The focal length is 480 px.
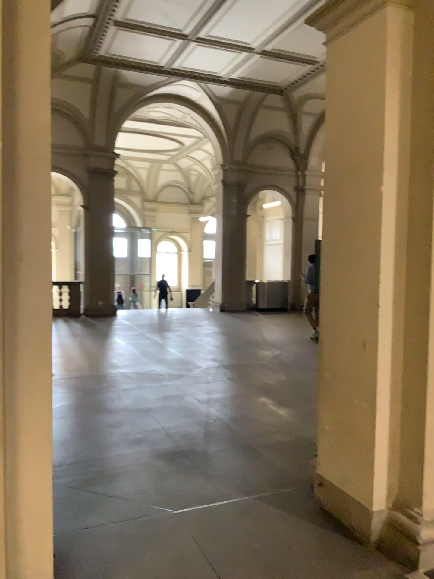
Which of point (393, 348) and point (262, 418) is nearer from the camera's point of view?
point (393, 348)

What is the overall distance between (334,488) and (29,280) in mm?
2263

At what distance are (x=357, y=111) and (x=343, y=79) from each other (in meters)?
0.28

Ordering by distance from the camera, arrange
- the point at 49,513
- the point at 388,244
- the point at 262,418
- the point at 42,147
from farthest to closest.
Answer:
the point at 262,418, the point at 388,244, the point at 49,513, the point at 42,147

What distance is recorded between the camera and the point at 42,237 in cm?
199

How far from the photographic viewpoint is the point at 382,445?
2752 mm

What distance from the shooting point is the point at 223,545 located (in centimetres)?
278

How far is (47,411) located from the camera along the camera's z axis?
2020 millimetres

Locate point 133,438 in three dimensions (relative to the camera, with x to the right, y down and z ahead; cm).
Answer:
(-74, 140, 435)

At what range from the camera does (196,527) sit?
2.95 meters

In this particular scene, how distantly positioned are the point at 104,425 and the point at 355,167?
3351 millimetres

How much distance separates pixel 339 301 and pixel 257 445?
6.06 feet

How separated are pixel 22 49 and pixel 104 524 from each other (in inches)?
103

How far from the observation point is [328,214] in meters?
3.11

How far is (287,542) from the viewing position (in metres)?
2.80

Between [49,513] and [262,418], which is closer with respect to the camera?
[49,513]

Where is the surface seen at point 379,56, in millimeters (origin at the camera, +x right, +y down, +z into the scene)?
(900, -1246, 2664)

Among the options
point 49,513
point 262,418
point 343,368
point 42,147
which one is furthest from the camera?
point 262,418

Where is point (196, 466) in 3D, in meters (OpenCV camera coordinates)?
(-0.15, 1.44, 3.81)

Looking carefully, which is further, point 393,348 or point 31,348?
point 393,348

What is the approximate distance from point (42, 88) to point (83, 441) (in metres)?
3.22

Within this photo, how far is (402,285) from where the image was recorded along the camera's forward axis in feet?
9.05

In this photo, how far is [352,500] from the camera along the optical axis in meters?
2.90
